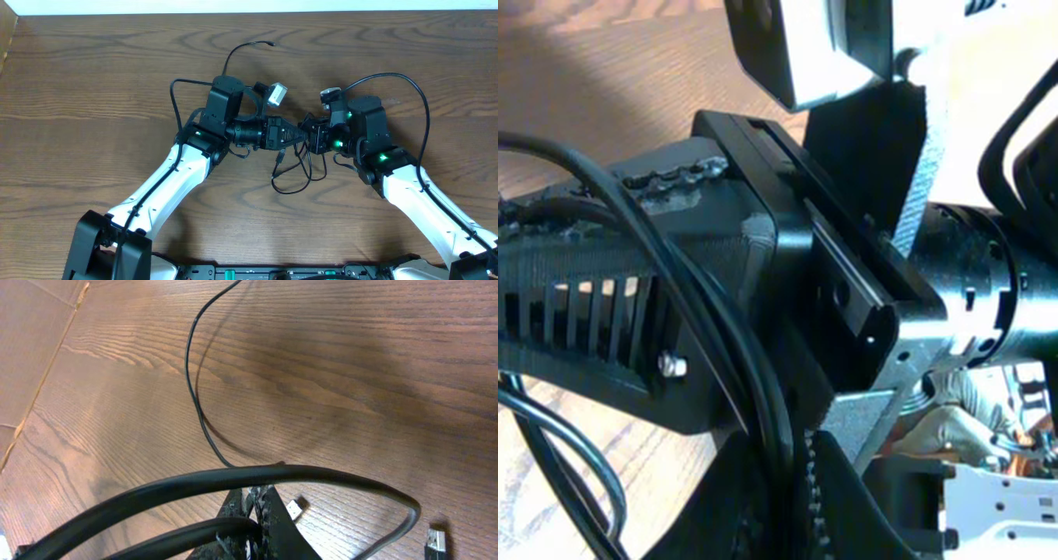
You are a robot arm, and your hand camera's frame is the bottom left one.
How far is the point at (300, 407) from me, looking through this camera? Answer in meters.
0.249
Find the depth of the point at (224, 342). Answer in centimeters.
33.8
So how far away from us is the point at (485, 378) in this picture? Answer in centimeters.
17.6
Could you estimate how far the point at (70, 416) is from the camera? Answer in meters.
0.545
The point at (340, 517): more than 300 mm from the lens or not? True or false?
false
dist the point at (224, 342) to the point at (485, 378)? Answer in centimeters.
26.5
